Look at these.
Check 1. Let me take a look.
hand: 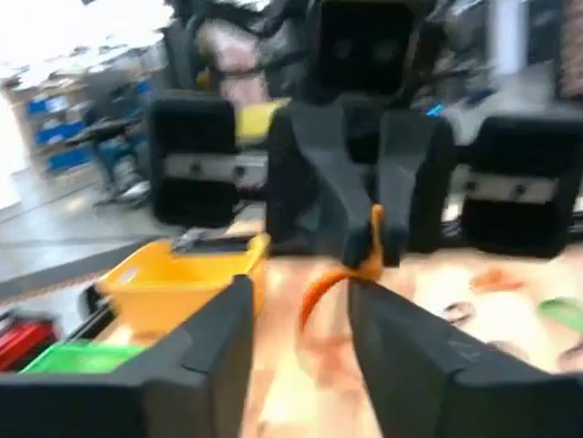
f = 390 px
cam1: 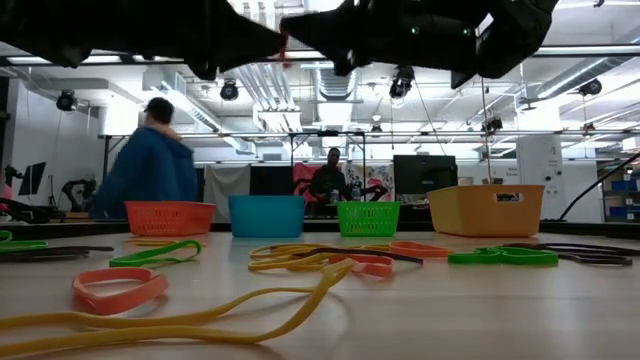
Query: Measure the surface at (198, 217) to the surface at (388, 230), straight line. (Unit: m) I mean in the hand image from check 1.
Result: 0.107m.
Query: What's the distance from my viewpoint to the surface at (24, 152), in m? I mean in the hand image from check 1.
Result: 4.743m.
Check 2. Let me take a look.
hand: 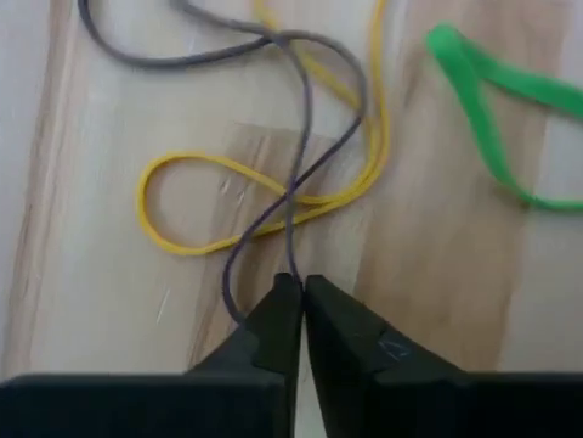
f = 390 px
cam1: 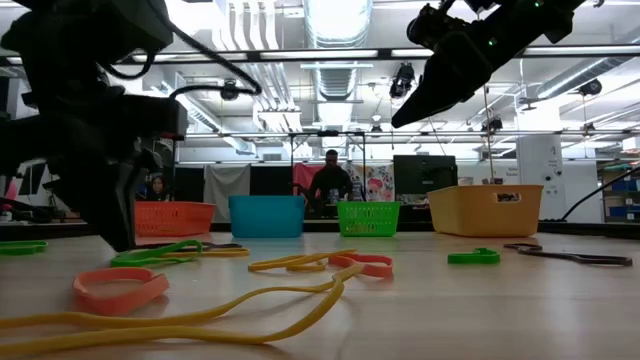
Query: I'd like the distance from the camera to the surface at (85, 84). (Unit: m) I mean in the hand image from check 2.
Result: 0.110m.
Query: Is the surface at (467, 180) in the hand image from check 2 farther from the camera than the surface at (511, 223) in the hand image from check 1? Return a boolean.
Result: False
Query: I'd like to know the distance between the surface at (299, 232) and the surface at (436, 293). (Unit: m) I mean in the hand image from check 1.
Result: 0.384m.
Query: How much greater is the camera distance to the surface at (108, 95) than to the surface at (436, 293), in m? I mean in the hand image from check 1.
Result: 3.540m.
